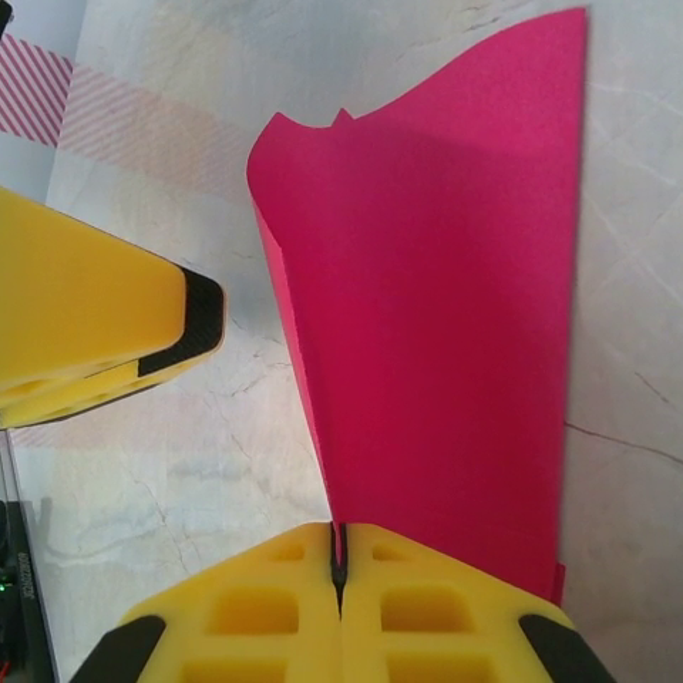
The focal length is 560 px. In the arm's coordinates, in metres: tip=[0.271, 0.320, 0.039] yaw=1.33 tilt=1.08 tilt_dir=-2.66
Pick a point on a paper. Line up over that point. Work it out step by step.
Paper: pixel (419, 216)
Where the gripper would land: (448, 543)
Gap right in the image ≈ -0.001 m
Gap up in the image ≈ 0.070 m
Image right, in the arm's axes = (cos(yaw), sin(yaw)) = (cos(1.33), sin(1.33)) = (0.238, 0.971)
Image up, in the arm's axes = (-sin(yaw), cos(yaw)) = (-0.971, 0.238)
Move = gap right × image right + gap up × image up = -0.001 × (0.238, 0.971) + 0.070 × (-0.971, 0.238) = (-0.068, 0.016) m
Goal = tip + move = (0.271, 0.320) + (-0.068, 0.016) = (0.203, 0.336) m
Distance to move = √((-0.068)² + 0.016²) = 0.070 m
Lined up to begin with (within 0.02 m)? 0.070 ≥ 0.02, so no
